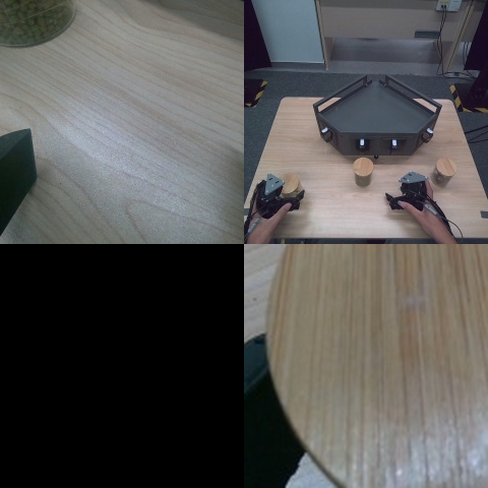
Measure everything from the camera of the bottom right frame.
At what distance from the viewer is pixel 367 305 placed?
0.173ft

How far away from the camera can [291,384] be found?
0.05 meters

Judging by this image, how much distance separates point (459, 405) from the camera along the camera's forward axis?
0.148 feet

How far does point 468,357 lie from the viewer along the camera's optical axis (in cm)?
4.7

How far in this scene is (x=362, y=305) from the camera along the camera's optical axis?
53 millimetres

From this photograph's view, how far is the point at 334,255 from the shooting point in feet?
0.19

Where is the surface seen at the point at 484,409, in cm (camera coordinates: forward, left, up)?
(4.4, -1.2, -0.4)

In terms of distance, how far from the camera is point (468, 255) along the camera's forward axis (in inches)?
2.07

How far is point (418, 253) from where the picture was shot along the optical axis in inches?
2.15

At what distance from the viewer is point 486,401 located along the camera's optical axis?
0.146 feet

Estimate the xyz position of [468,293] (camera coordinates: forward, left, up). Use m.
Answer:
(0.050, -0.012, 0.008)

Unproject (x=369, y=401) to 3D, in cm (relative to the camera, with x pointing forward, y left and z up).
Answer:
(4.8, -0.1, -0.4)
